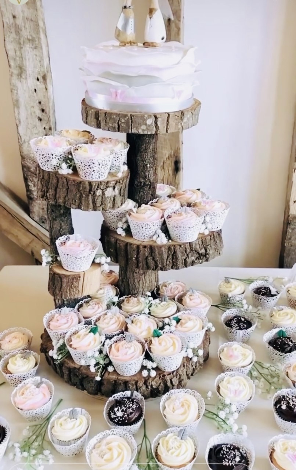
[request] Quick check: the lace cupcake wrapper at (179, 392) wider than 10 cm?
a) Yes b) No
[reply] b
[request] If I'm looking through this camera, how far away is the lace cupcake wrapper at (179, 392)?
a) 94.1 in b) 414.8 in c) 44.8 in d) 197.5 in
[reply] c
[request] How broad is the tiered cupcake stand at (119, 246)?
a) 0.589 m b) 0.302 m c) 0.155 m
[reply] b
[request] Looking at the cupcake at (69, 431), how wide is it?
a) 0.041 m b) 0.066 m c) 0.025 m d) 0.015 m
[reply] b
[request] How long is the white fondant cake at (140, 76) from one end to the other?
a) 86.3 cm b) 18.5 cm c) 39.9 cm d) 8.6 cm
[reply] b
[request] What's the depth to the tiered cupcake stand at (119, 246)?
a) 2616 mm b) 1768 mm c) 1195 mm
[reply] c
